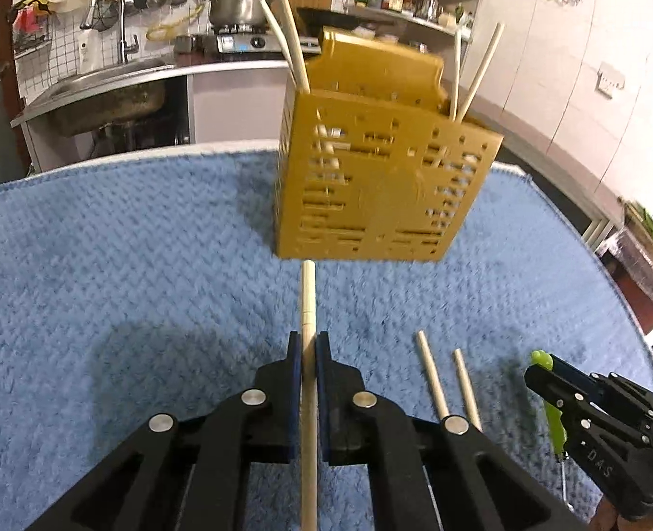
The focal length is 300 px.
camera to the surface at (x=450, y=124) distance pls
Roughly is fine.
It's roughly 16 cm from the lens.
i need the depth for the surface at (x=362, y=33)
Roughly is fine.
I'd estimate 128 cm.
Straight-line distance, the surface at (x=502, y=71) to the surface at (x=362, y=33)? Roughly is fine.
Close to 80 cm.
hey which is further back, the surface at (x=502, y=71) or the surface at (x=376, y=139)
That's the surface at (x=502, y=71).
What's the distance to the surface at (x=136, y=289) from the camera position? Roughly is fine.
Approximately 18 cm.
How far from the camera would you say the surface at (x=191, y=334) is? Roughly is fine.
The depth is 17 cm.
